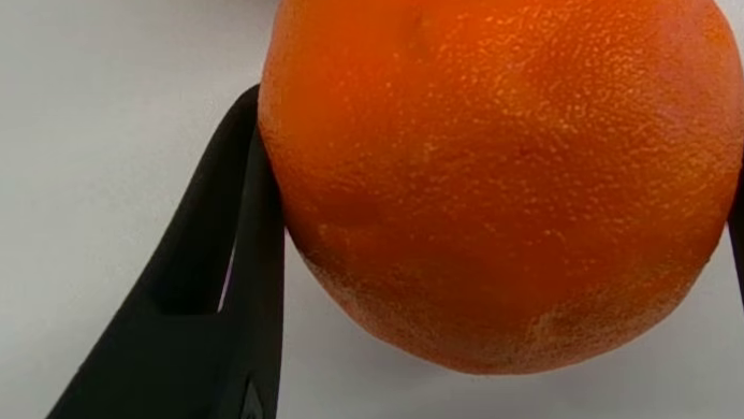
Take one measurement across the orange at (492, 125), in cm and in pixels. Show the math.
Actual span ≈ 6.4 cm
Edges: (280, 186), (738, 55)
Span in the image = √((738 − 280)² + (186 − 55)²) = 476 px
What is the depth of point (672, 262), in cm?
8.8
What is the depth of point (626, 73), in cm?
8.0
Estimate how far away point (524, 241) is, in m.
0.08
